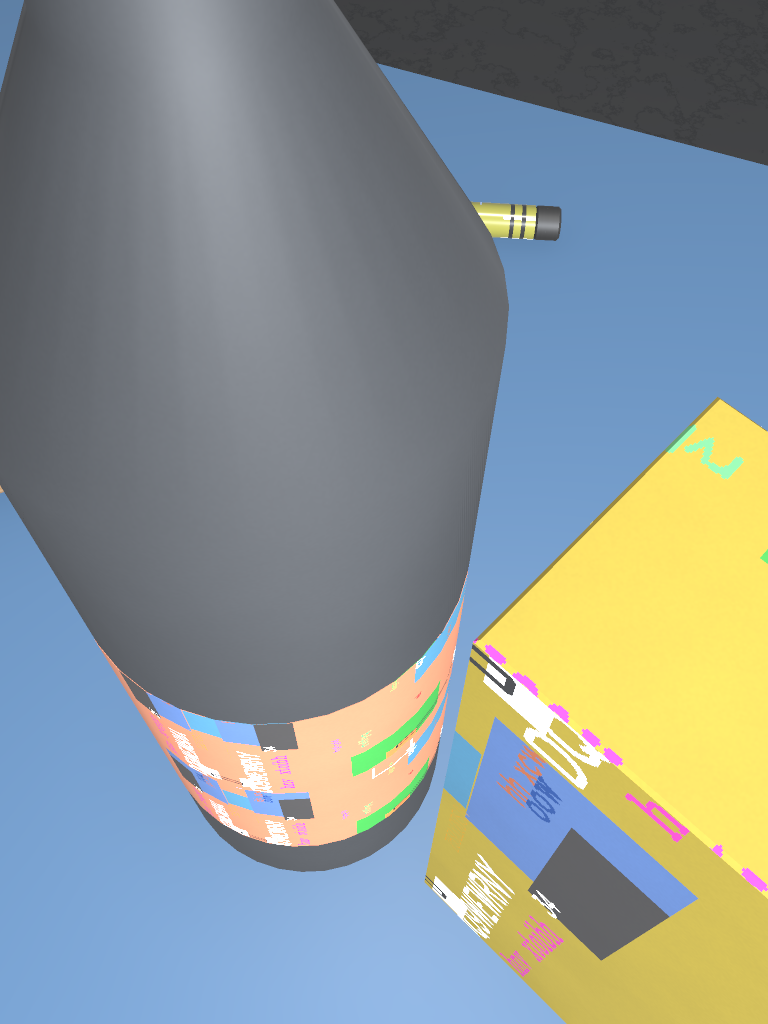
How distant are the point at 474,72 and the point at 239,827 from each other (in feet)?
4.78

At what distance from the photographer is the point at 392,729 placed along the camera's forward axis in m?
0.24

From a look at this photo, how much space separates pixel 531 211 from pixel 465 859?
302 mm

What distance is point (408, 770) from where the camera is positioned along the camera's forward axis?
28.9 centimetres

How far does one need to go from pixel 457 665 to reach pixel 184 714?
7.11 inches

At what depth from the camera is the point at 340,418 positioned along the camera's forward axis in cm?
13.8

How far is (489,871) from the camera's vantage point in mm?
263

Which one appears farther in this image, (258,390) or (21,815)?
(21,815)

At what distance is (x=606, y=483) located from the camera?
42.0cm

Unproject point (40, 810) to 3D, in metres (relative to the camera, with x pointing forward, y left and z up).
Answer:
(0.356, 0.116, -0.101)

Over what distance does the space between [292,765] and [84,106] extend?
16.0 cm

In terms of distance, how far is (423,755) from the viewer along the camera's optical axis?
0.970 ft

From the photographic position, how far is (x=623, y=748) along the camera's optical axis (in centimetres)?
15.6

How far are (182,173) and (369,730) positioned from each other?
0.478ft

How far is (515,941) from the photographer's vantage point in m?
0.30

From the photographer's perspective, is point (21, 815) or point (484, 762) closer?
point (484, 762)

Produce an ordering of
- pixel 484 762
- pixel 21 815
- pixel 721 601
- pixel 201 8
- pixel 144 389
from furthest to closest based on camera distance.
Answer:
pixel 21 815, pixel 484 762, pixel 721 601, pixel 144 389, pixel 201 8

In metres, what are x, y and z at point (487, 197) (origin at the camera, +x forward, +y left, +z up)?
(0.496, -0.049, 0.148)

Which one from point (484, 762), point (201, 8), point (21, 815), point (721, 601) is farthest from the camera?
point (21, 815)

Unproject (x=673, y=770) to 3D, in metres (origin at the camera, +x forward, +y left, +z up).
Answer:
(0.154, -0.042, -0.038)

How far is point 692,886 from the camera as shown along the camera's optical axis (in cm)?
16.5

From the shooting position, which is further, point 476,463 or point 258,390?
point 476,463

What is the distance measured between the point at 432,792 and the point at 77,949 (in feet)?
0.41
